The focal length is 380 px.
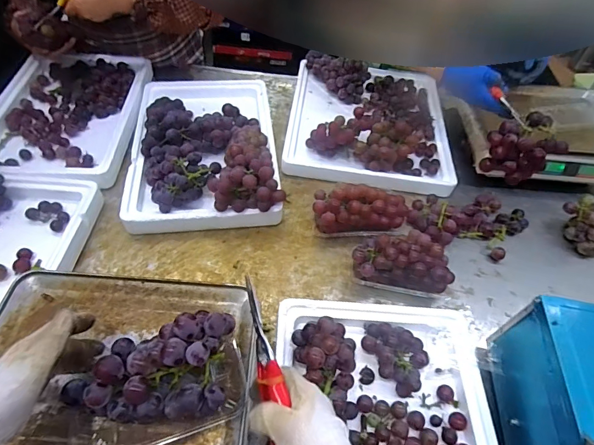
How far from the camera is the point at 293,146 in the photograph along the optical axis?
0.889 metres

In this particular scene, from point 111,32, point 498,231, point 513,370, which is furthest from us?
point 111,32

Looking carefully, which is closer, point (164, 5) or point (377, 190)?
point (377, 190)

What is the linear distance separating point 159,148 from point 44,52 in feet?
1.289

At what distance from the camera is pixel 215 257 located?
70.7 centimetres

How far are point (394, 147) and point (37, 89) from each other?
2.989 ft

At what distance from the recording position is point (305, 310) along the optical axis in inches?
23.63

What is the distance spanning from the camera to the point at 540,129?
689 millimetres

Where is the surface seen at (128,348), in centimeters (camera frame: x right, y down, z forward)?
(-18.7, 14.0, 42.5)

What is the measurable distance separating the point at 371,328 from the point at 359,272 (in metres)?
0.096

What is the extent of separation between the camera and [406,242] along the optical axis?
0.677 m

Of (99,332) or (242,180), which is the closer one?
(99,332)

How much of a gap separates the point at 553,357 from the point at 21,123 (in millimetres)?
1123

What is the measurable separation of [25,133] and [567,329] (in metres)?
1.101

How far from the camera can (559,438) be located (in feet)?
1.433

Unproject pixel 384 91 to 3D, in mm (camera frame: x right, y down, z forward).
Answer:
(243, -361, 1051)

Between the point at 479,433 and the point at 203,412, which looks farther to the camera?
the point at 479,433

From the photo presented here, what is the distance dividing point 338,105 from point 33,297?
0.815 meters

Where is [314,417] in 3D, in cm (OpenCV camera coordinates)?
(1.5, 17.1, 33.4)

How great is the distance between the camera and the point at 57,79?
1.023 meters

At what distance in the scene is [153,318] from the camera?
516mm

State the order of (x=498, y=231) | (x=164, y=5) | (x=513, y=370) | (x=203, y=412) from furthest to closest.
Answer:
1. (x=164, y=5)
2. (x=498, y=231)
3. (x=513, y=370)
4. (x=203, y=412)

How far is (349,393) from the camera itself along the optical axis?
55.6cm
